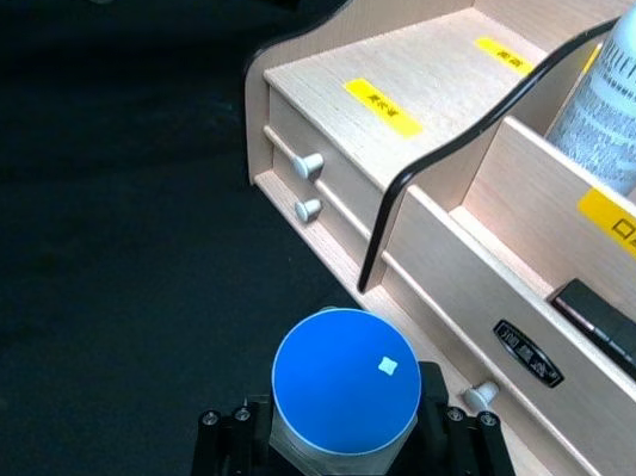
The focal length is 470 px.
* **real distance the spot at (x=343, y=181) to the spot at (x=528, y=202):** 3 in.
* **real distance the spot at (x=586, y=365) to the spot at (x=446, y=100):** 6 in.
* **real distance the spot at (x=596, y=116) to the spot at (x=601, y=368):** 4 in.
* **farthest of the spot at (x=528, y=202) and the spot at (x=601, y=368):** The spot at (x=528, y=202).
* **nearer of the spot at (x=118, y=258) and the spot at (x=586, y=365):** The spot at (x=586, y=365).
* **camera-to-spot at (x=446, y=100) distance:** 10 in.
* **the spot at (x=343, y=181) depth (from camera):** 9 in.
